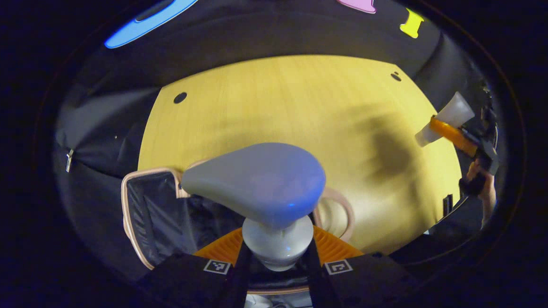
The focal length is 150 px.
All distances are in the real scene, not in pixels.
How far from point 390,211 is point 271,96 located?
1.454 feet

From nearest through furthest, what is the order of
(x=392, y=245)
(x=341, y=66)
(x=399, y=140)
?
(x=392, y=245)
(x=399, y=140)
(x=341, y=66)

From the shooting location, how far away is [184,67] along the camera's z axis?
359 millimetres

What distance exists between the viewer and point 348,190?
0.284 metres

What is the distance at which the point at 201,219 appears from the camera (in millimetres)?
231

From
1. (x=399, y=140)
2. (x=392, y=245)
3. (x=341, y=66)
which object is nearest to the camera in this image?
(x=392, y=245)

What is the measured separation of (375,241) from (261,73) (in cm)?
59.7

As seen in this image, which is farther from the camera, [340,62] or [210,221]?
[340,62]

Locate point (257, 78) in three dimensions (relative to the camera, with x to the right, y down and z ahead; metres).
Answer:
(-0.052, -0.255, 0.403)

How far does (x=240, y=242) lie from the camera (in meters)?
0.098

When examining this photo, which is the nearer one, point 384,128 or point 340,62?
point 384,128

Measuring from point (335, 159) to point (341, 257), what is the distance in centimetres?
26.6

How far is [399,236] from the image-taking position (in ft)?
0.726

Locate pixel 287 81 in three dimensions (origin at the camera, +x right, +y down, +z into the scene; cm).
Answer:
(3.6, -23.5, 39.3)

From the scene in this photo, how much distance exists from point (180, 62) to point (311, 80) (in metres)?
0.423

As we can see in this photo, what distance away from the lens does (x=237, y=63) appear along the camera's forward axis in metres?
0.431

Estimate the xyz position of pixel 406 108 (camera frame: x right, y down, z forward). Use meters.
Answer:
(0.451, -0.187, 0.352)

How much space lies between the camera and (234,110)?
373 mm

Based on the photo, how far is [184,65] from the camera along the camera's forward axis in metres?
0.347

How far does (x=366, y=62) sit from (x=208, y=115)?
0.633 meters

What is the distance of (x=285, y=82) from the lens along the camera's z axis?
392 mm

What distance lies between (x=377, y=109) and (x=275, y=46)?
0.380m

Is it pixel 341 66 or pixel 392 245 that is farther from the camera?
pixel 341 66
